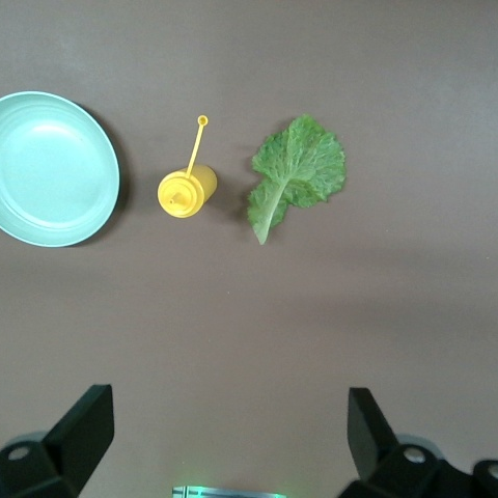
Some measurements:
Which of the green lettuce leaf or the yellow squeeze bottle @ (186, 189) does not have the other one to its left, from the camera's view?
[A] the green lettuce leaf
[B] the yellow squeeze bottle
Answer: B
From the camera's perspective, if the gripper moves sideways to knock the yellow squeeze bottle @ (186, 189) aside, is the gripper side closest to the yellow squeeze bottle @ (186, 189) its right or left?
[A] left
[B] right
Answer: A
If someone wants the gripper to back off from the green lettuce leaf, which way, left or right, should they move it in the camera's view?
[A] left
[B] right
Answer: A
